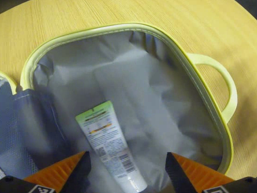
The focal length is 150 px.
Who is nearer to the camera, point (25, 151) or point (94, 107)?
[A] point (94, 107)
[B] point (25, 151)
B
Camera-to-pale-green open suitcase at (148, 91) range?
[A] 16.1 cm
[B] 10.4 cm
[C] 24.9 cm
C
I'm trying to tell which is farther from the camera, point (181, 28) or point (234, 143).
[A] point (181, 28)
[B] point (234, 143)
A
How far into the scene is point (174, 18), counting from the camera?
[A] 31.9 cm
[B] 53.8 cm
A
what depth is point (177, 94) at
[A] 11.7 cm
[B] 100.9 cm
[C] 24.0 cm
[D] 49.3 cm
C
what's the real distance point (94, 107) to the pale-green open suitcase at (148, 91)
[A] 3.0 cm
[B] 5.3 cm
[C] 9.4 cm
C
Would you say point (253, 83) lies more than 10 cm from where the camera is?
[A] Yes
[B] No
A
